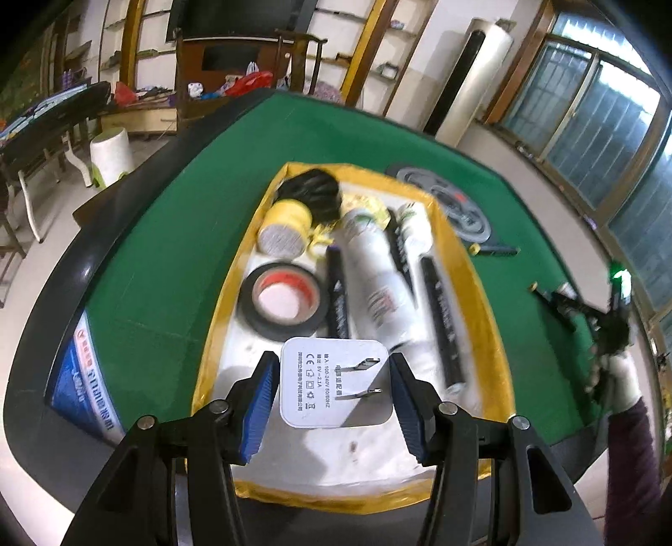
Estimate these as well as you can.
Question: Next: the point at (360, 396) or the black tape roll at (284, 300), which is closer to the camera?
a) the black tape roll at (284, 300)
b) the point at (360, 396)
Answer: b)

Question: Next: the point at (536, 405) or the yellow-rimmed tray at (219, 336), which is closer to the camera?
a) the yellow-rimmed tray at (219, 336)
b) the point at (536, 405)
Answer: a)

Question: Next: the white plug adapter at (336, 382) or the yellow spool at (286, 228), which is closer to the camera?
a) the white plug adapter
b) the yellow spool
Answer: a)

